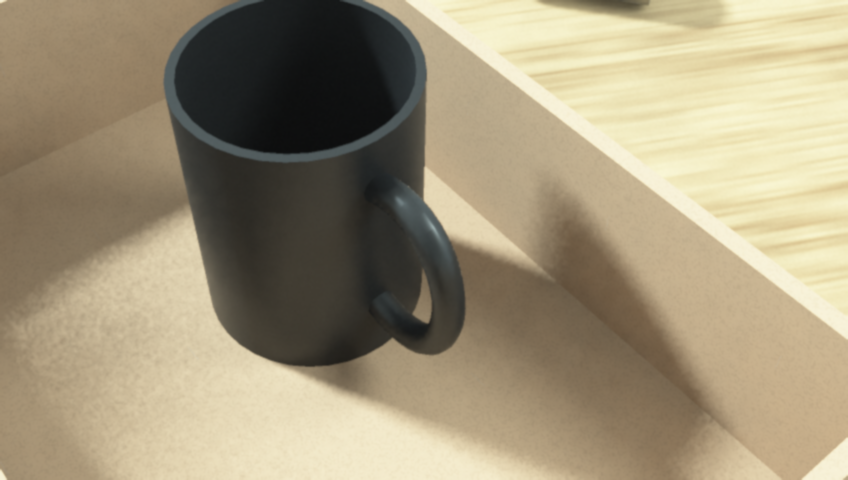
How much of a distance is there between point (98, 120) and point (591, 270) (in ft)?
0.679

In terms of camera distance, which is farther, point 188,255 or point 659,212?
point 188,255

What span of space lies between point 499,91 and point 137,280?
0.145 metres

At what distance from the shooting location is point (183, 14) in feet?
1.375

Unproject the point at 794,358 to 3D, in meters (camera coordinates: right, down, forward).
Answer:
(0.104, 0.033, 0.297)

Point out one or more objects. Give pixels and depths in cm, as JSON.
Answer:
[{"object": "mug", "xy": [315, 213], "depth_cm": 29.7}]

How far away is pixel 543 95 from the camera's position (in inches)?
13.27

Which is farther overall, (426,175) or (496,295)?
(426,175)

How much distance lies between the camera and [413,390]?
349 millimetres

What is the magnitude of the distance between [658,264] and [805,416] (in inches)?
2.41

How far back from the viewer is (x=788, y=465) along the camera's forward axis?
324mm

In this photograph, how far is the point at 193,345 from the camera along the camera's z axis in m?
0.359

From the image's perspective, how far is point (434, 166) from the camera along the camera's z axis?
41.1 cm

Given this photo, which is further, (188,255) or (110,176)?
(110,176)

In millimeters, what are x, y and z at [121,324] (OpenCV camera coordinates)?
(-104, 29, 364)

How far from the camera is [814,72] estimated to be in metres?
0.463

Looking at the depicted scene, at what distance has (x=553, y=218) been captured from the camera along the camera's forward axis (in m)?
0.361

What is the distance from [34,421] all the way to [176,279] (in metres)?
0.069
